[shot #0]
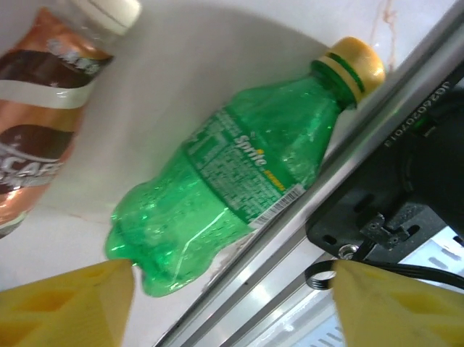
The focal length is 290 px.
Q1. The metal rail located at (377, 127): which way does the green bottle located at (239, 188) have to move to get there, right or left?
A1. right

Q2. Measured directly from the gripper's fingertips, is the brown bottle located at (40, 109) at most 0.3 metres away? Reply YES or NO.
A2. YES

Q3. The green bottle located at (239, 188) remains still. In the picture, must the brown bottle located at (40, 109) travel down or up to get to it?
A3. down

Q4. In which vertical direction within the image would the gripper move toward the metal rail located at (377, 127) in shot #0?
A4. up

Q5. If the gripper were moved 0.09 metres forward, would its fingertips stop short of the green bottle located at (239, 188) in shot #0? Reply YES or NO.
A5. NO

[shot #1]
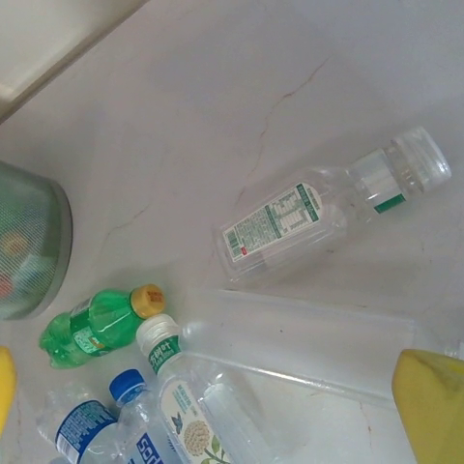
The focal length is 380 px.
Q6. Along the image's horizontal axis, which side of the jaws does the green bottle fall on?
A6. left

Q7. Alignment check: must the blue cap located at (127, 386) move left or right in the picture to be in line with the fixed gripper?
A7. right

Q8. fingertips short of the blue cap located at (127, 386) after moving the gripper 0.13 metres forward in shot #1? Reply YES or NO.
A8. YES

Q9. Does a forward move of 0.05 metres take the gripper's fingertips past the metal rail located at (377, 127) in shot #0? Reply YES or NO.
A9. NO

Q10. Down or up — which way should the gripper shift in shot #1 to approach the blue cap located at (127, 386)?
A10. down

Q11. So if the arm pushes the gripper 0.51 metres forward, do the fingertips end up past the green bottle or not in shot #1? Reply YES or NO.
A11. YES

